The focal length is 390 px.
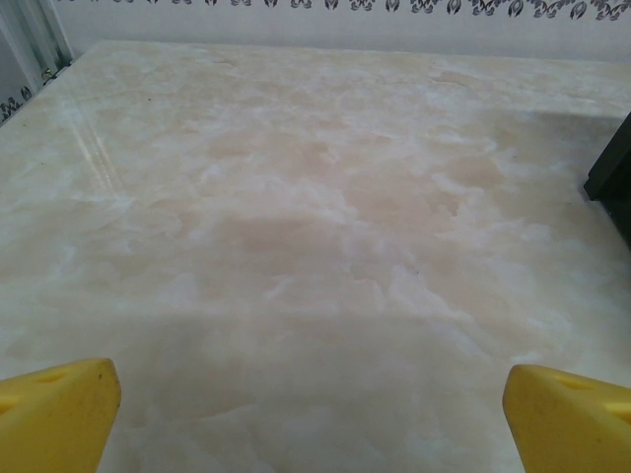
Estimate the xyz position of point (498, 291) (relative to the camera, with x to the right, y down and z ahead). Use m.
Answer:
(0.096, 0.026, 0.196)

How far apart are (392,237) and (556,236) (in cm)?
9.6

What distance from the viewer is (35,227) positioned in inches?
8.80

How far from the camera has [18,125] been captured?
29.7cm

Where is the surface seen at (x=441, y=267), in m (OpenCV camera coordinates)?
(0.071, 0.015, 0.207)

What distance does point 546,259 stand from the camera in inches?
8.31

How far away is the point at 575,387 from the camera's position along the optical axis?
78mm

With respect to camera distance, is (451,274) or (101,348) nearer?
(101,348)

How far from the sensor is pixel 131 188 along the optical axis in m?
0.248

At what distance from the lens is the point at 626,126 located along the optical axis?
0.724 ft

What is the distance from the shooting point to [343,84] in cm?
35.0

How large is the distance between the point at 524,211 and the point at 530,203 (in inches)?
0.41

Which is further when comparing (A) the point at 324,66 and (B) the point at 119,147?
(A) the point at 324,66

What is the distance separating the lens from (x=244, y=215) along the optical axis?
232 mm

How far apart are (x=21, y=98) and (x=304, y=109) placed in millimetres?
312

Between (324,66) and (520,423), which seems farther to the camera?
(324,66)

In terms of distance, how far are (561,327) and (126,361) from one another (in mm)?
200
